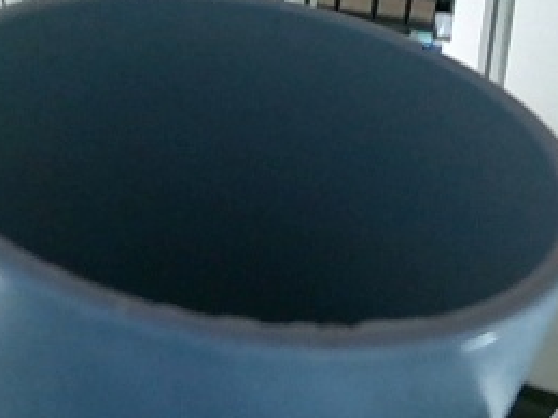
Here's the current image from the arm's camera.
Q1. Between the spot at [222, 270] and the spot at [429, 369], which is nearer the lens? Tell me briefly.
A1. The spot at [429, 369].

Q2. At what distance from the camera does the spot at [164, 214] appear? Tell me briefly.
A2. I'd say 179 mm.

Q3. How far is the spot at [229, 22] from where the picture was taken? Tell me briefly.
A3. That's 149 mm.

